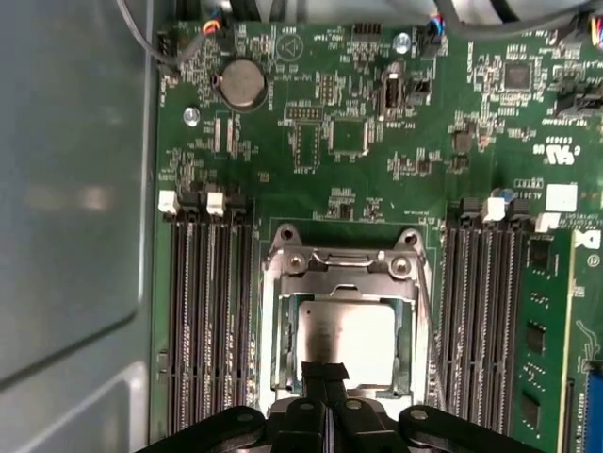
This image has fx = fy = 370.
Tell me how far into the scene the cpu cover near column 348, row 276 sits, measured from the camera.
Approximately 0.165m.
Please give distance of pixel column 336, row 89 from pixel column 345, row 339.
Approximately 0.112m.
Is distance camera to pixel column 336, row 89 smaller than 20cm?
Yes.
